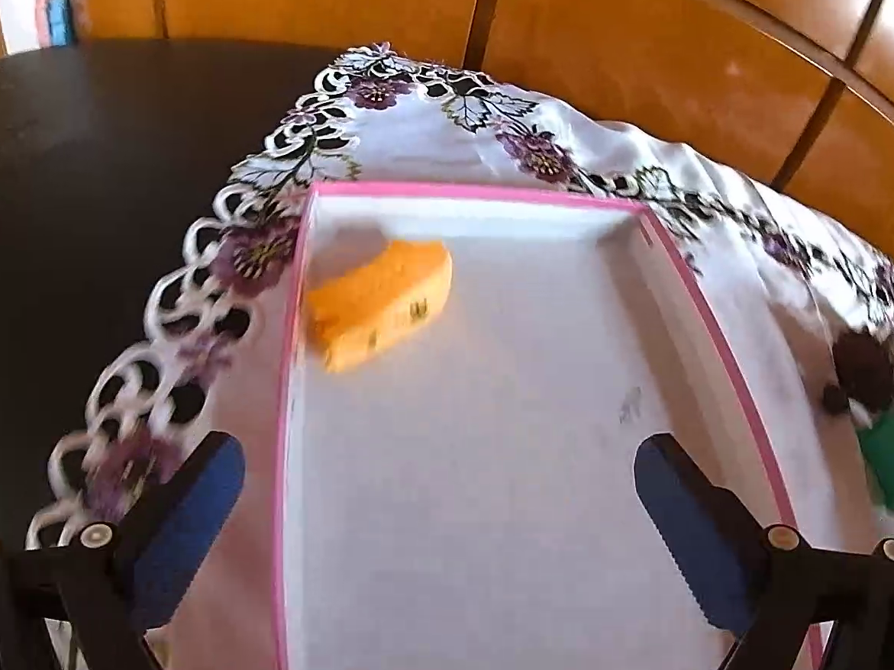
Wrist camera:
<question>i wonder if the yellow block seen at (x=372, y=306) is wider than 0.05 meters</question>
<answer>no</answer>
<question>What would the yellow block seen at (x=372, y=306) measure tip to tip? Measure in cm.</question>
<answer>Probably 6 centimeters.</answer>
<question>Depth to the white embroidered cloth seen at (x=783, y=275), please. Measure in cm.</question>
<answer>That's 29 centimeters.</answer>
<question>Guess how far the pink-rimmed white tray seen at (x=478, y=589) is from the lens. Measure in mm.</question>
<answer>That's 135 millimeters.</answer>
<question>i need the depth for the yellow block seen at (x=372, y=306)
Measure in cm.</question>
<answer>Its depth is about 18 centimeters.</answer>
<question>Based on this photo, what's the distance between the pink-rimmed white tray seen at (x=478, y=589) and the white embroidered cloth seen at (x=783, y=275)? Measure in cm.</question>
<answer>About 31 centimeters apart.</answer>
